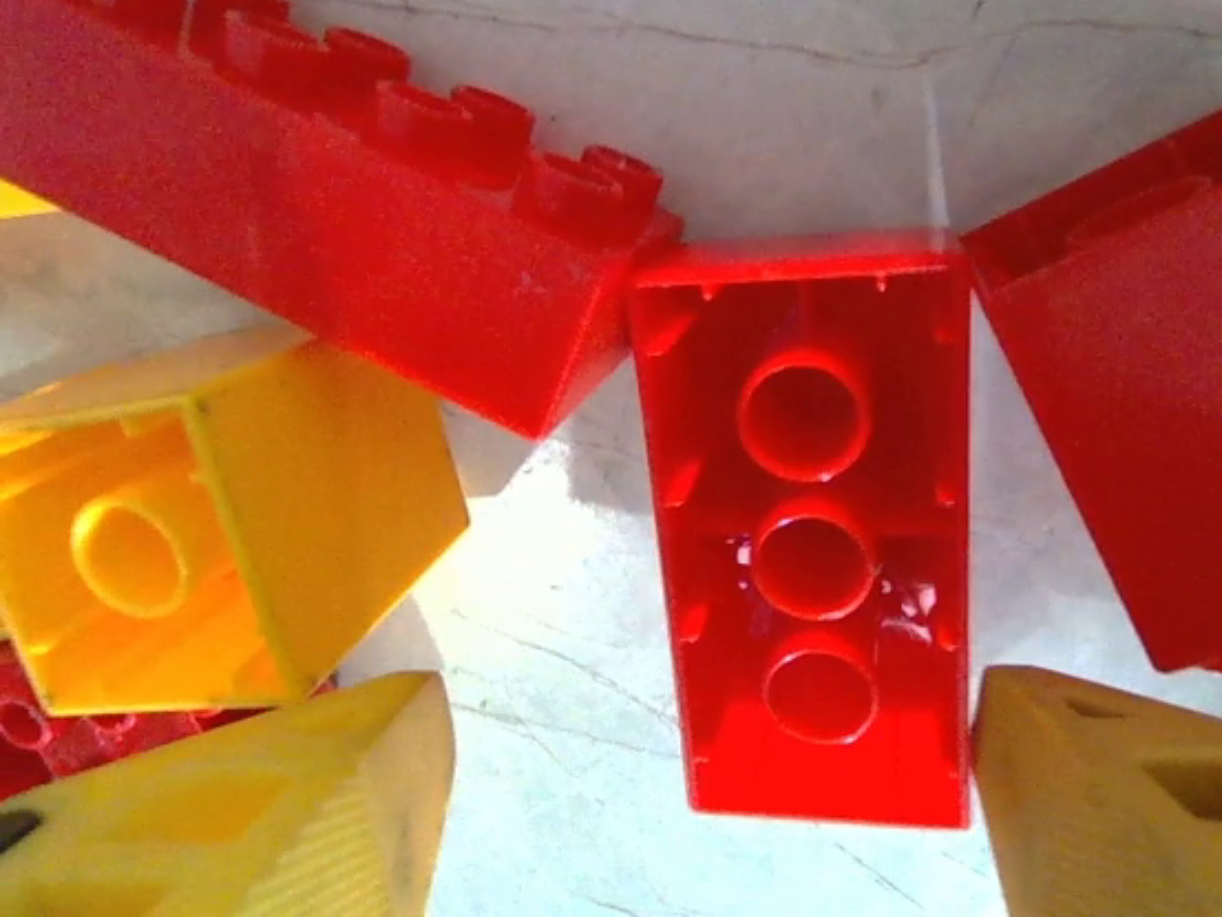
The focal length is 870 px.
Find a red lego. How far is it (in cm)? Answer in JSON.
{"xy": [803, 363], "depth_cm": 8.1}
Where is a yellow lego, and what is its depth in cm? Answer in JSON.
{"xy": [224, 502], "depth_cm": 7.7}
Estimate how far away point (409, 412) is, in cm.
10.7
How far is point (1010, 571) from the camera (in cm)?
10.9
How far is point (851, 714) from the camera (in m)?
0.090
